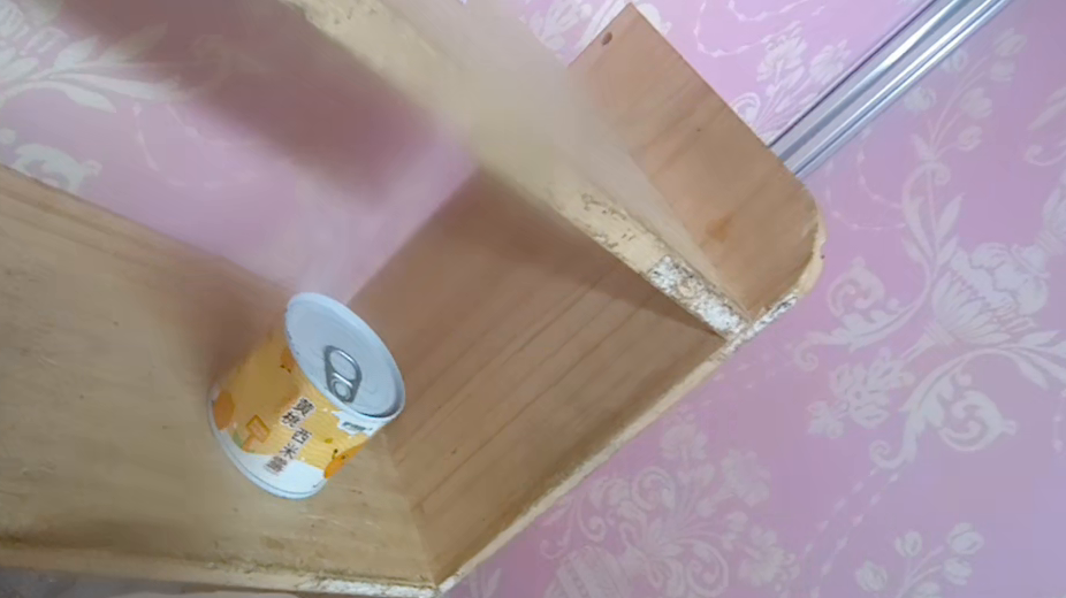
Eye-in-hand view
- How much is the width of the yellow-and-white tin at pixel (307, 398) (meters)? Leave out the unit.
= 0.090
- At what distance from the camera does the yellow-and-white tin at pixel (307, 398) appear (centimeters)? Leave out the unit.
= 35.1
